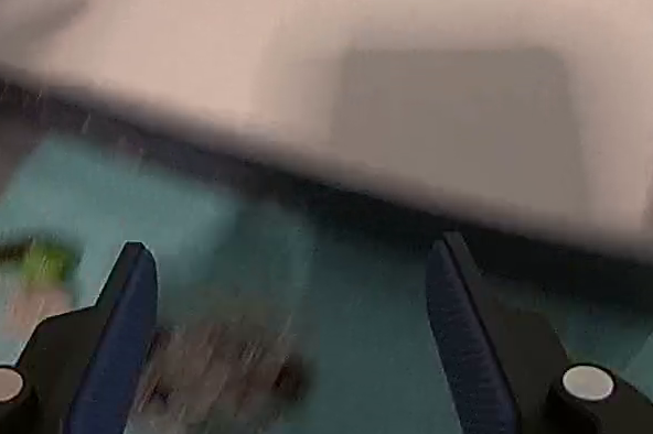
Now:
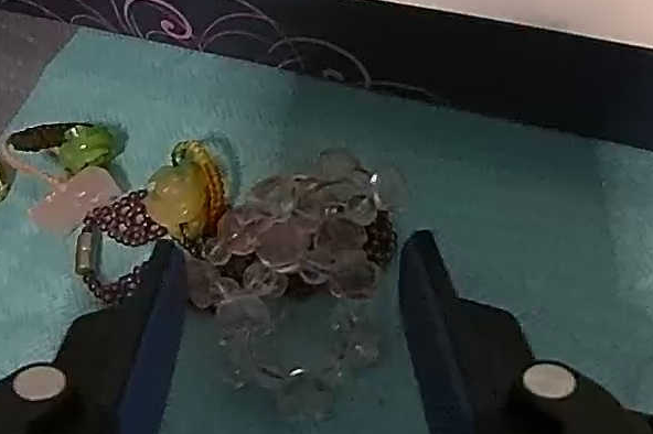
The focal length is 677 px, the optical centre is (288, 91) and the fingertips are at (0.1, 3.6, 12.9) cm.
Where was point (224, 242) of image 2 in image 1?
[156, 365]
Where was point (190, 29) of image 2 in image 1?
[144, 146]
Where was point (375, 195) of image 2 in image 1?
[287, 340]
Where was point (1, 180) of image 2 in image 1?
out of view
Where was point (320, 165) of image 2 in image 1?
[242, 308]
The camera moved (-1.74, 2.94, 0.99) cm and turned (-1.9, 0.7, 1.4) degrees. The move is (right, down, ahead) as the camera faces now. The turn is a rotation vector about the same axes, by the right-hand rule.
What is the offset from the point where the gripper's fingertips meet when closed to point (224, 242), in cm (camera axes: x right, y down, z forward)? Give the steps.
Same point in image 1: (156, 365)
Lens distortion: too large to triangulate
Depth by eye ≈ 13.3 cm
Right of the camera = (x - centre x) × depth / focal length = (224 - 288) × 13.3 / 677 = -1.3 cm
Down from the camera = (y - centre y) × depth / focal length = (242 - 91) × 13.3 / 677 = 3.0 cm
From the fingertips = (right, down, depth) - fingertips = (-1.3, 3.0, 13.3) - (0.1, 3.6, 12.9) = (-1.4, -0.6, 0.4) cm
Between the fingers? maybe
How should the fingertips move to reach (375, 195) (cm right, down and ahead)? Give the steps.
Same point in image 1: (287, 340)
Lens distortion: too large to triangulate
Depth by eye ≈ 13.1 cm
Right of the camera = (x - centre x) × depth / focal length = (375 - 288) × 13.1 / 677 = 1.7 cm
Down from the camera = (y - centre y) × depth / focal length = (195 - 91) × 13.1 / 677 = 2.0 cm
From the fingertips = (right, down, depth) - fingertips = (1.7, 2.0, 13.1) - (0.1, 3.6, 12.9) = (1.6, -1.6, 0.2) cm
Between the fingers? maybe
